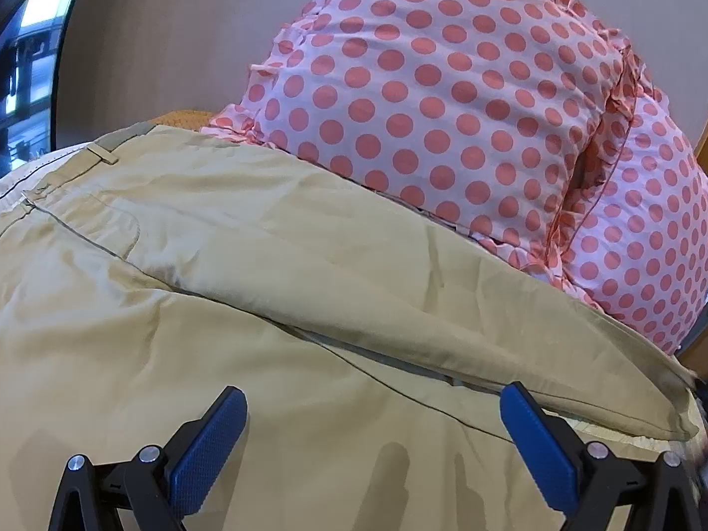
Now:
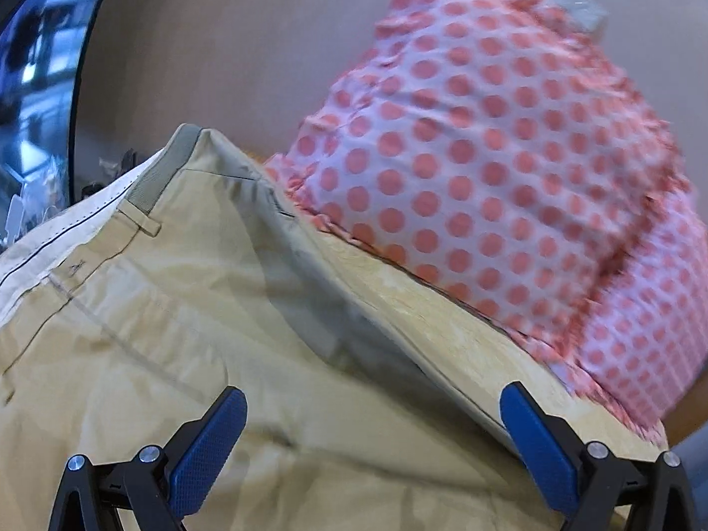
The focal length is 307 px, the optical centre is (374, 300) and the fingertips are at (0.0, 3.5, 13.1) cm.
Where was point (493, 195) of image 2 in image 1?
[430, 95]
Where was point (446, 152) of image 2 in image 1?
[376, 64]
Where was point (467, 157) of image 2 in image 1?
[397, 64]
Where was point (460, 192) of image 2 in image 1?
[395, 97]
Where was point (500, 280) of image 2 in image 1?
[456, 178]
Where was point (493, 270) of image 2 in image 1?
[445, 169]
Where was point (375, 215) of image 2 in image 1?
[315, 130]
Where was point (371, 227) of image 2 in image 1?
[314, 143]
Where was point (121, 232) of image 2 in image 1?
[85, 161]
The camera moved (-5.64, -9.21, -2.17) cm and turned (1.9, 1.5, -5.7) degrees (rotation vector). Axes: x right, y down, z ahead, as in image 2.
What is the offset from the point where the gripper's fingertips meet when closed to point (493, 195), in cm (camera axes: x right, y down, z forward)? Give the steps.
In image 1: (430, 95)
Lens distortion: too large to triangulate
Depth ≈ 30.7 cm
Right of the camera ≈ 13.2 cm
Down from the camera ≈ -11.6 cm
From the fingertips = (right, down, depth) − fingertips = (13.2, -11.6, 30.7) − (0.0, 3.5, 13.1) = (13.2, -15.1, 17.6) cm
Between the fingers? no
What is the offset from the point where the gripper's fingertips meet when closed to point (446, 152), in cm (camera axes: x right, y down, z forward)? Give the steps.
In image 1: (376, 64)
Lens distortion: too large to triangulate
Depth ≈ 29.3 cm
Right of the camera ≈ 7.7 cm
Down from the camera ≈ -15.7 cm
From the fingertips = (right, down, depth) − fingertips = (7.7, -15.7, 29.3) − (0.0, 3.5, 13.1) = (7.7, -19.2, 16.2) cm
Between the fingers? no
